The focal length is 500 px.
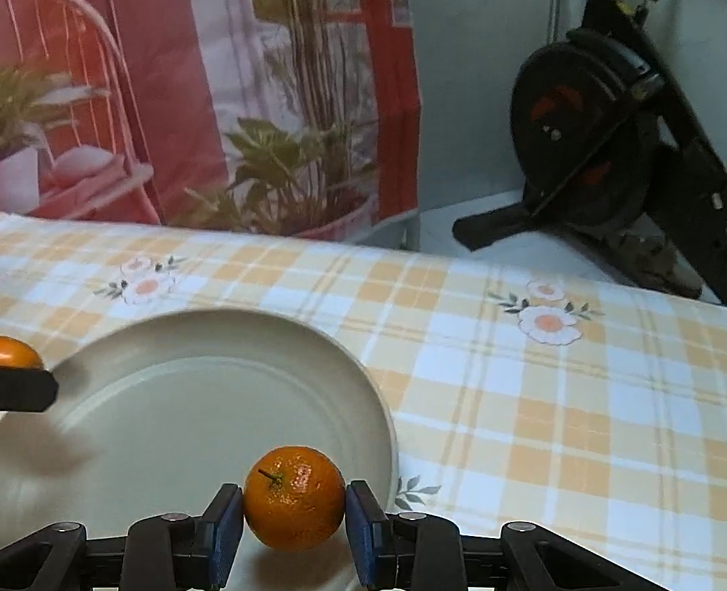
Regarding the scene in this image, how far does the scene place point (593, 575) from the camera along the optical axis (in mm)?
69

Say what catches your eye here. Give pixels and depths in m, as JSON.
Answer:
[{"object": "desk", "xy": [584, 392], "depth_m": 0.235}, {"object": "plate", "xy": [183, 337], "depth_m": 0.252}]

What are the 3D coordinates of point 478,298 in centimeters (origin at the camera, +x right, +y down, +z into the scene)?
(7.1, 0.1, 30.2)

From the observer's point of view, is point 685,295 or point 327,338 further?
point 685,295

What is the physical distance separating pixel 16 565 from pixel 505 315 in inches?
10.57

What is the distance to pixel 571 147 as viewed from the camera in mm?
1091

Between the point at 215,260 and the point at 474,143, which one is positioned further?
the point at 474,143

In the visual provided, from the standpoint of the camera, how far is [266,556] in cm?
16.8

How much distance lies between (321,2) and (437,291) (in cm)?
60.0

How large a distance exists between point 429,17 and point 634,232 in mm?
730

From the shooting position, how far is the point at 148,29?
1.825ft

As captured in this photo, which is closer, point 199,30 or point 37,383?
point 37,383

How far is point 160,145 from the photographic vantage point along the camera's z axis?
65.4 centimetres

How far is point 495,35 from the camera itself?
119.8 centimetres

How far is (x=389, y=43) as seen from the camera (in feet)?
2.579

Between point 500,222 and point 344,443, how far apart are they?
1.176m

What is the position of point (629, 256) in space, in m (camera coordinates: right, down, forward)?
(0.680, -0.121, 1.147)

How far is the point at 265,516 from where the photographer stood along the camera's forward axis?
0.124m
